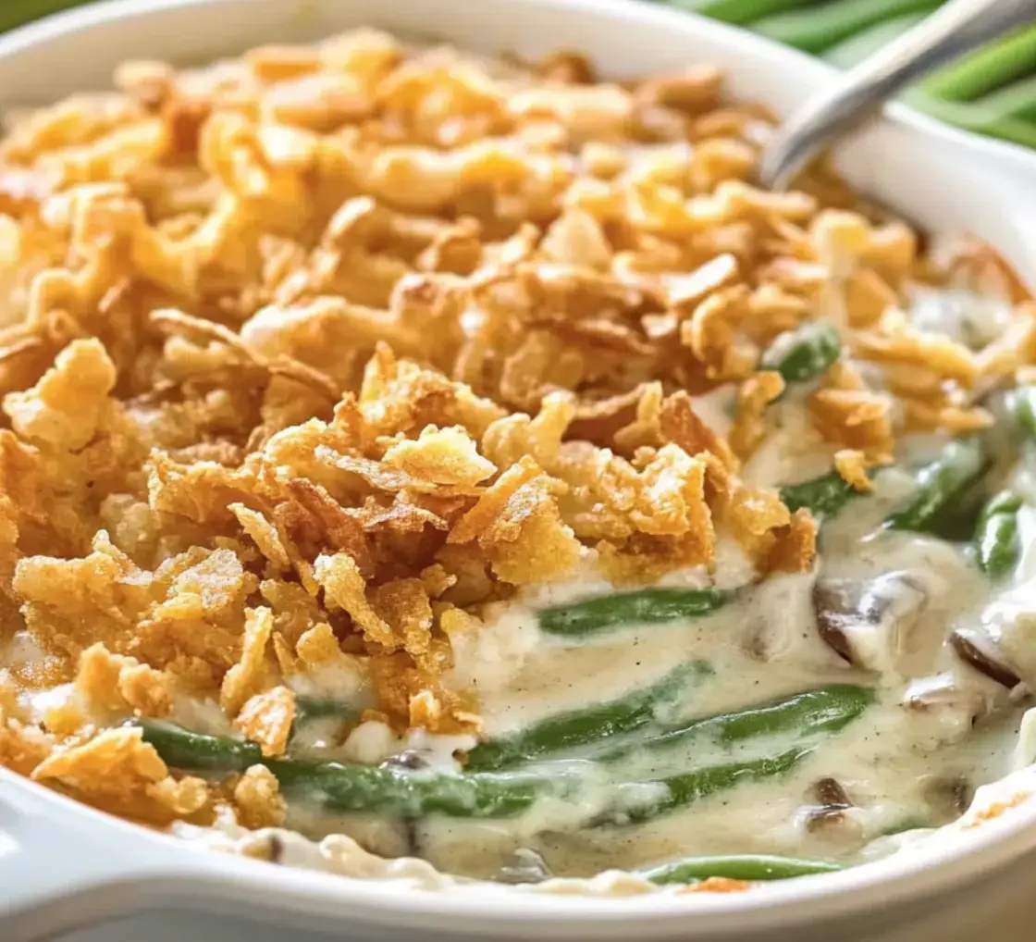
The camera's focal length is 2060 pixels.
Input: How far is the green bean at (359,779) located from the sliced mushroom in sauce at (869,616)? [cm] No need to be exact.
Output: Around 10 cm.
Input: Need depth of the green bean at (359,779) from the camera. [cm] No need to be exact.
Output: Around 35 cm.
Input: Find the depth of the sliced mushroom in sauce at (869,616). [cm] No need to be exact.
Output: Around 39 cm.
